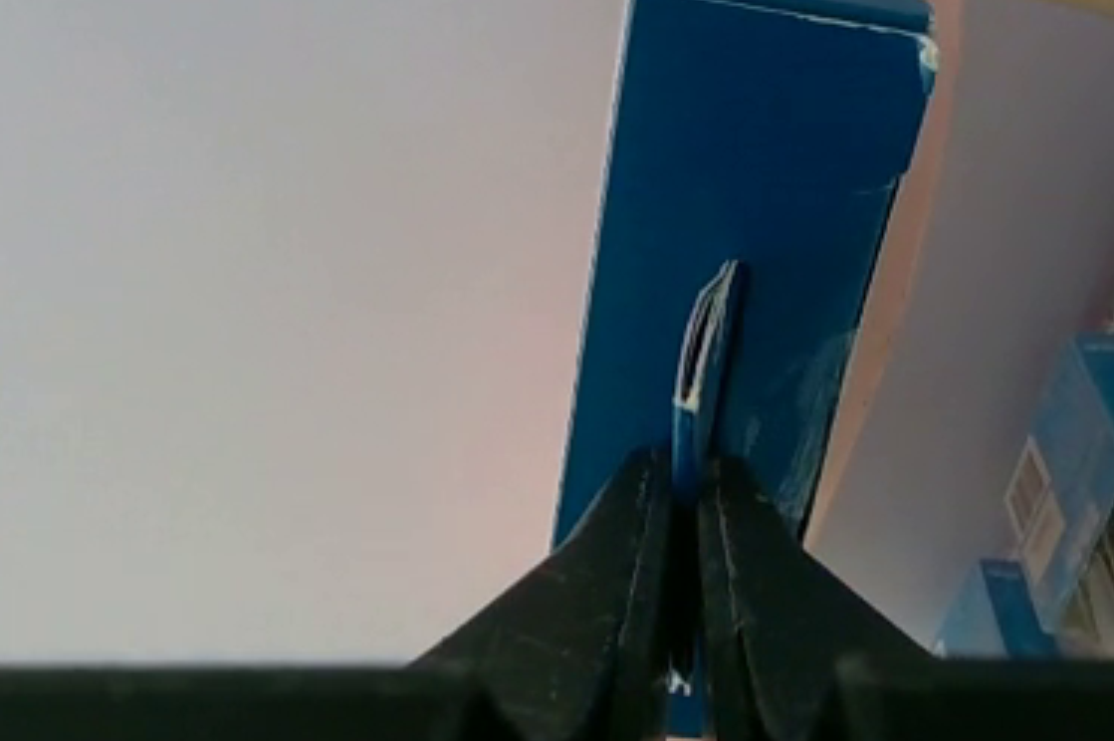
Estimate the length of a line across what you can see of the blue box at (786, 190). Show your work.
True size ≈ 2.9 cm
Opposite edges: (608, 165), (892, 205)
Size in pixels = √((892 − 608)² + (205 − 165)²) = 287 px
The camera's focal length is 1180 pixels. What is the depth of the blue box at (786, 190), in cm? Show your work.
Depth = focal length × true size ÷ size in pixels = 1180 × 2.9 ÷ 287 = 11.9 cm
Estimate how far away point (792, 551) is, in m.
0.105
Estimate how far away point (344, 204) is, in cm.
39.9
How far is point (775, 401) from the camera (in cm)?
13.3
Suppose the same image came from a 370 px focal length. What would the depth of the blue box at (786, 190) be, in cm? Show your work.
Depth = focal length × true size ÷ size in pixels = 370 × 2.9 ÷ 287 = 3.7 cm
